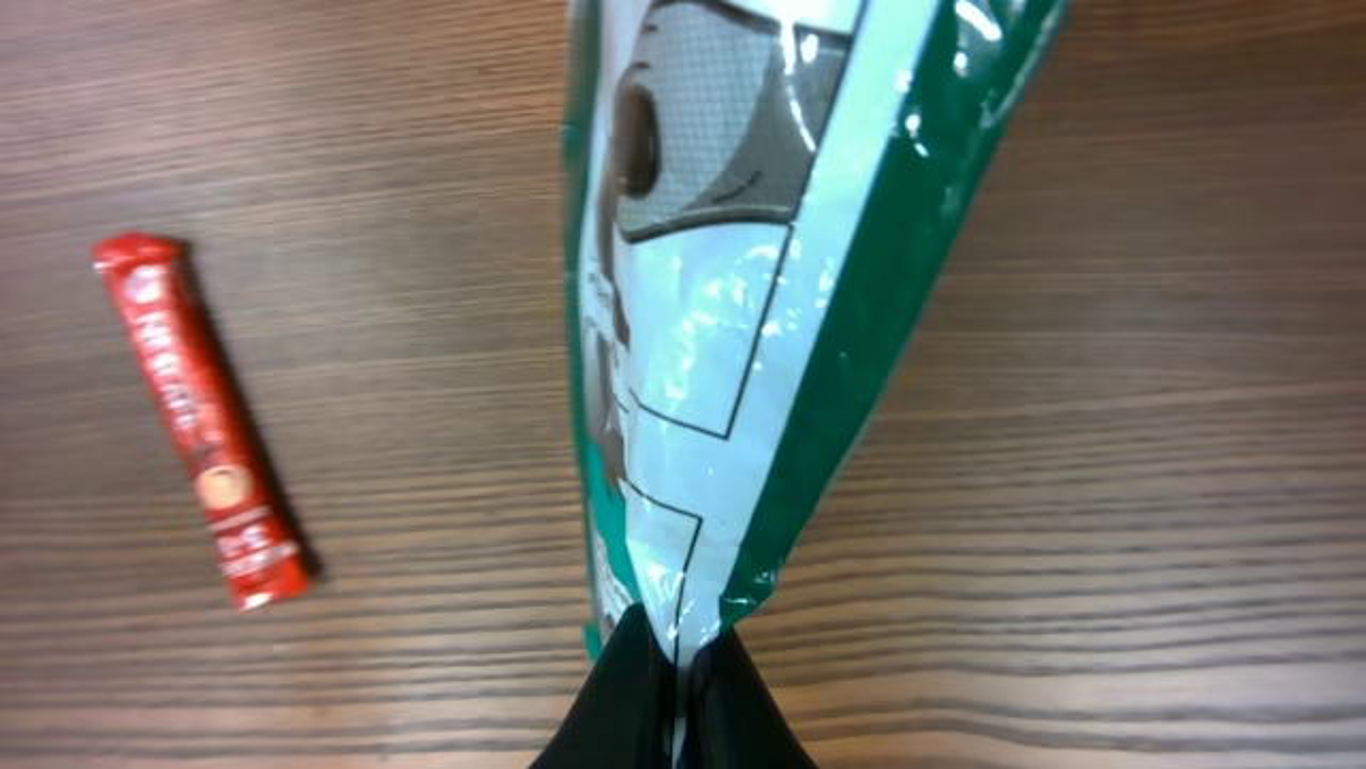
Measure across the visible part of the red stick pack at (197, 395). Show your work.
Physical size ≈ 15.3 cm
Edge pixels: (129, 233), (281, 596)
Apparent size = sqrt((281 - 129)^2 + (596 - 233)^2) = 394 px
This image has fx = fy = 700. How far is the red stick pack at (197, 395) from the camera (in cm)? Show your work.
Distance from the camera = focal length * physical size / apparent size = 700 * 15.3 / 394 = 27.2 cm
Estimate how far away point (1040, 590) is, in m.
0.260
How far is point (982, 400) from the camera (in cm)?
25.5
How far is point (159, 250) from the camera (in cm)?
26.5
